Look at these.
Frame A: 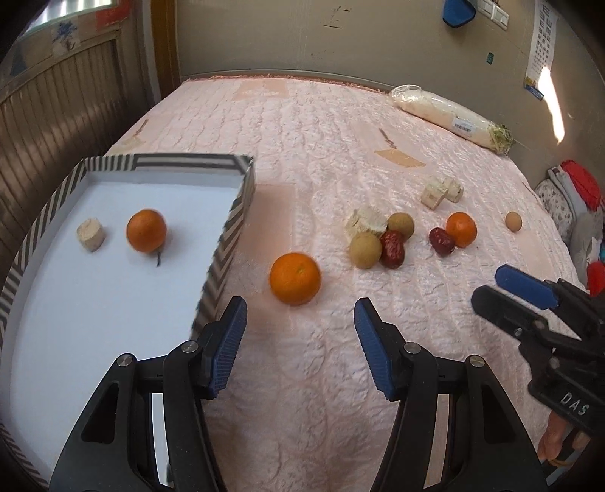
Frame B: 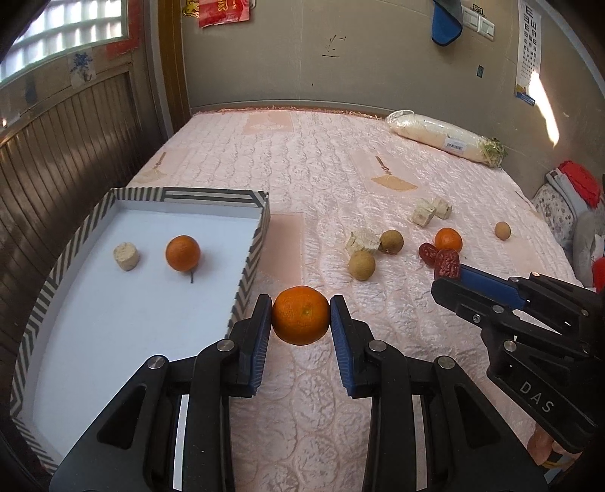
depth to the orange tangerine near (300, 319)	4 in
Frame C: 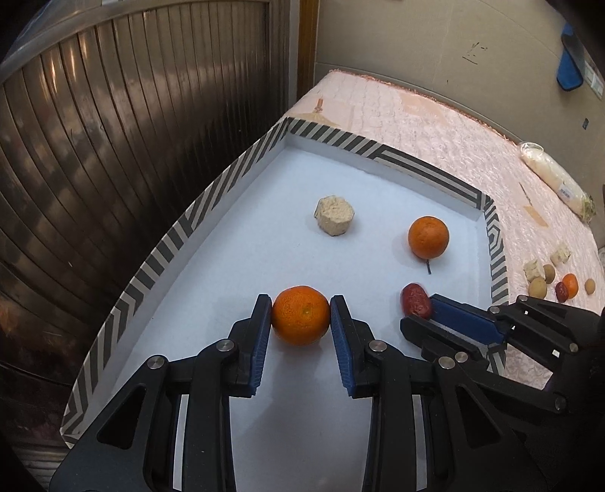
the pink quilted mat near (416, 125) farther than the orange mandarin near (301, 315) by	8 in
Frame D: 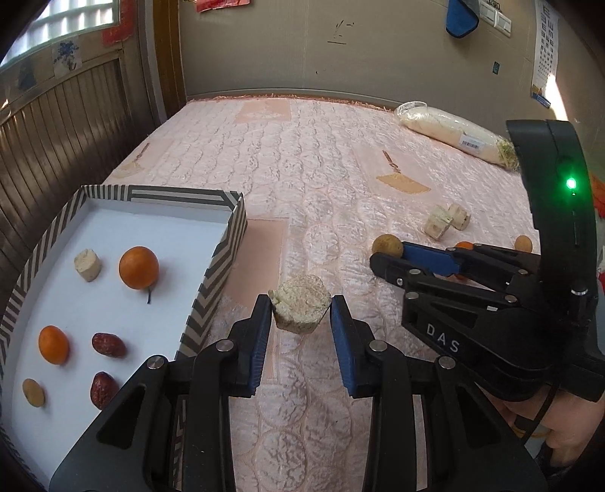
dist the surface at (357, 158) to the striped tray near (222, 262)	9 in
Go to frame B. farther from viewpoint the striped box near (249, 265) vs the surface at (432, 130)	the surface at (432, 130)
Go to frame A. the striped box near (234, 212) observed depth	6 in
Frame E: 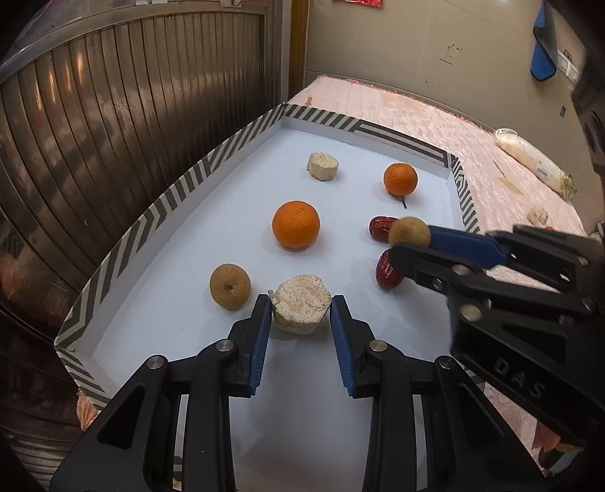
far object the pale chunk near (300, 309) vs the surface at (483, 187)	the surface at (483, 187)
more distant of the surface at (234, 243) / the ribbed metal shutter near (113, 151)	the ribbed metal shutter near (113, 151)
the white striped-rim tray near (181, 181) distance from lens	6 in
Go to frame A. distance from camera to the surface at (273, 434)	4 in
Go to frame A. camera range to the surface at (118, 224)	7 in
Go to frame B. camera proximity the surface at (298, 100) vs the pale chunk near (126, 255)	the pale chunk near (126, 255)
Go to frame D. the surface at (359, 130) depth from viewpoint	14 in
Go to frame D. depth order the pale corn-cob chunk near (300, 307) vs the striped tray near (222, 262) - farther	the striped tray
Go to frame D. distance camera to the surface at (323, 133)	13 in
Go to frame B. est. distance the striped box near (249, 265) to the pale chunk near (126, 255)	5 in
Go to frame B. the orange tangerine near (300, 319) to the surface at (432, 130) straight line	20 in
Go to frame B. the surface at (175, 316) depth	7 in
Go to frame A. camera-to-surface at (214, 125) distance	11 in
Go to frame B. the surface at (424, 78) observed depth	21 in
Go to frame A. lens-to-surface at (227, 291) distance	6 in
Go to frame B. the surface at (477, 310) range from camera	4 in
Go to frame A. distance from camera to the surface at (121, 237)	6 in
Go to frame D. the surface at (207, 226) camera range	8 in
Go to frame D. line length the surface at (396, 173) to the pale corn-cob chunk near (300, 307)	10 in
